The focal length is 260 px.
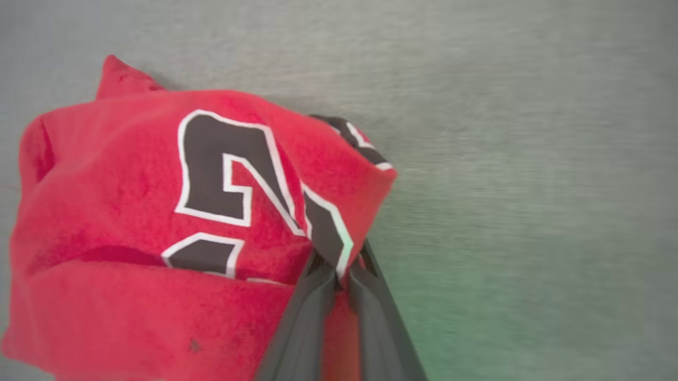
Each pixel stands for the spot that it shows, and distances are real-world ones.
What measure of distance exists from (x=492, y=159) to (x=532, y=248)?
0.145 feet

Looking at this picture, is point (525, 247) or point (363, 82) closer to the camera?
point (525, 247)

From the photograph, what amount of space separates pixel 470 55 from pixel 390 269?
0.119 metres

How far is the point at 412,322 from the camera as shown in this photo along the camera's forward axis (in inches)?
4.75

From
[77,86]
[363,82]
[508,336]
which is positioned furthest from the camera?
[77,86]

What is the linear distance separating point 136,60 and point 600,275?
298 millimetres

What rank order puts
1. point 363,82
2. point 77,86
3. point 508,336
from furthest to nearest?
1. point 77,86
2. point 363,82
3. point 508,336

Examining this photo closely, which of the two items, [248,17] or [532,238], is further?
[248,17]

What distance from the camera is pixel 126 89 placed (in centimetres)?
15.6

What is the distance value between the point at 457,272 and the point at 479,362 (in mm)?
39

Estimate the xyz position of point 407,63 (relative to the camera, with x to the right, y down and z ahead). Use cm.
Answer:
(3.7, -6.9, 14.2)

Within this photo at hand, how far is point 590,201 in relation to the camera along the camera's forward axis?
115 mm

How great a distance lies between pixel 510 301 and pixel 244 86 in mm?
179

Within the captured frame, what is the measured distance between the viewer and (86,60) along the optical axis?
19.4 centimetres

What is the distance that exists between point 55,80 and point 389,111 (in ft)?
0.871

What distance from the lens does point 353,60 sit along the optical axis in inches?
5.82

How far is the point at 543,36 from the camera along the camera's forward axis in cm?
13.3

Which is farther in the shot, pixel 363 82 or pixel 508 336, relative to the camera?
pixel 363 82

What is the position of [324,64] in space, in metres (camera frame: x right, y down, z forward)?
(-0.008, -0.073, 0.150)

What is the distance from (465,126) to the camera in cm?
13.0

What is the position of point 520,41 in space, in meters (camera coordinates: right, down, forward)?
(0.095, -0.079, 0.134)

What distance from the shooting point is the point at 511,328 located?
0.113 meters

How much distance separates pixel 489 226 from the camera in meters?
0.121
